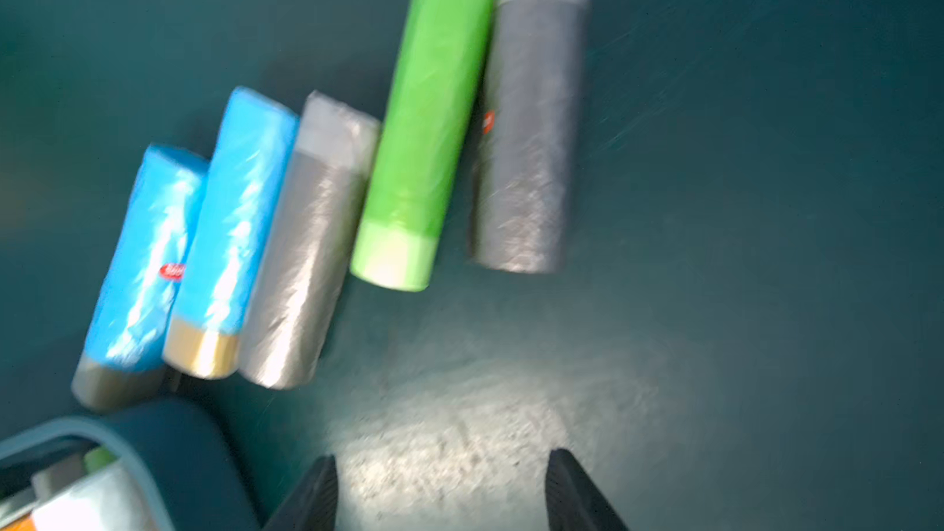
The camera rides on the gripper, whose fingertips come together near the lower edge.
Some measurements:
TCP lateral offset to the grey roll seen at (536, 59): Right 45 mm.
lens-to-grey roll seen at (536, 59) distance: 179 mm.
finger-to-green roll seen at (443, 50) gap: 176 mm.
